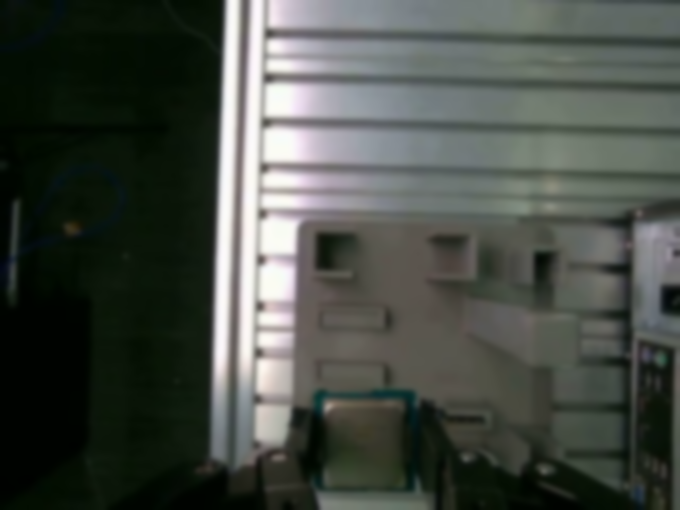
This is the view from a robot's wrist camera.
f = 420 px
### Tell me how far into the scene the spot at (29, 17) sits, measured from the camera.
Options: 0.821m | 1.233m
1.233m

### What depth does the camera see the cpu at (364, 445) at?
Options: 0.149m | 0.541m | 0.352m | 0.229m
0.149m

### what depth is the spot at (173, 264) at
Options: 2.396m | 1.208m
1.208m

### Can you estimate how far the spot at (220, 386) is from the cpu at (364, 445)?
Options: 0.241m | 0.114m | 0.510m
0.241m

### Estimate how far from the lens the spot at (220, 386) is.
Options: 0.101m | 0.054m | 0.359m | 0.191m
0.359m

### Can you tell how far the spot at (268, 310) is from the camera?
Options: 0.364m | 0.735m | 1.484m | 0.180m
0.364m

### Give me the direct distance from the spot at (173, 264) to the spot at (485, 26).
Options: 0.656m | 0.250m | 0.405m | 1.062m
1.062m

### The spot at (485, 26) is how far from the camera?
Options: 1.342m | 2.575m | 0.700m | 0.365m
0.365m

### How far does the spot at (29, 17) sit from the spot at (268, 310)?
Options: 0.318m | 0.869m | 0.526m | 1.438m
1.438m

